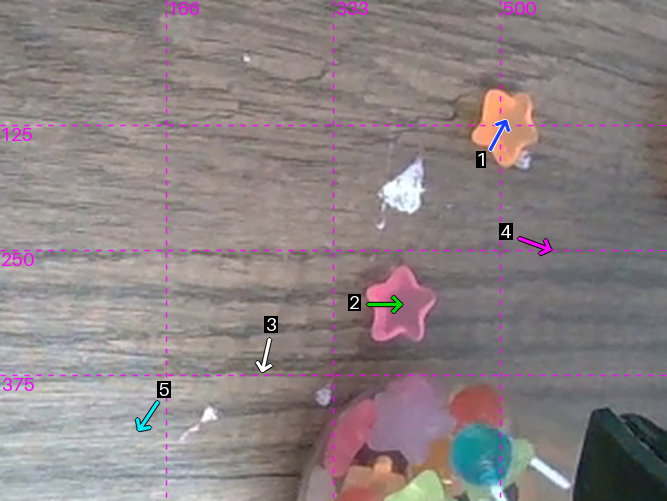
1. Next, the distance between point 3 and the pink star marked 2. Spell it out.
four centimetres
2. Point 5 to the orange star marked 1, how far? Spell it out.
thirteen centimetres
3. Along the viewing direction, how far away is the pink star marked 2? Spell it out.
twenty-four centimetres
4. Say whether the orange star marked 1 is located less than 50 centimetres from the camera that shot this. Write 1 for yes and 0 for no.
1
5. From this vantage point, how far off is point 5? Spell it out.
twenty-one centimetres
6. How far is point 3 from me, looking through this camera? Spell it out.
twenty-two centimetres
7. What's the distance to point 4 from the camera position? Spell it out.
twenty-seven centimetres
